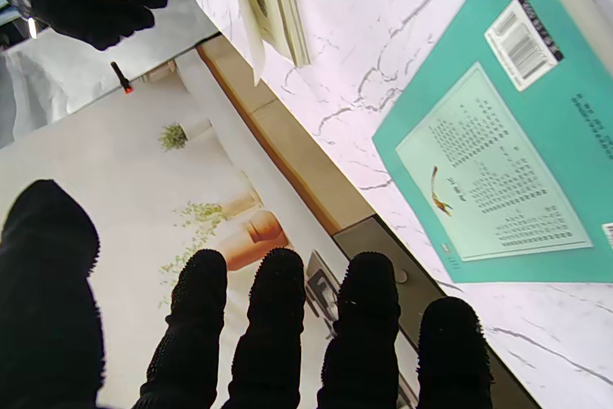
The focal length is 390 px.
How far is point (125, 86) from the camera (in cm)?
108.1
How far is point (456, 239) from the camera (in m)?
0.287
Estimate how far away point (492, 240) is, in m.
0.247
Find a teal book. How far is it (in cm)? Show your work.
Location: (531, 153)
Opposite edges: (445, 31), (596, 281)
Apparent size = √((596 - 445)² + (281 - 31)²) = 292 px
Real size ≈ 14.0 cm
Depth = focal length · real size / apparent size = 390 · 14.0 / 292 = 18.7 cm
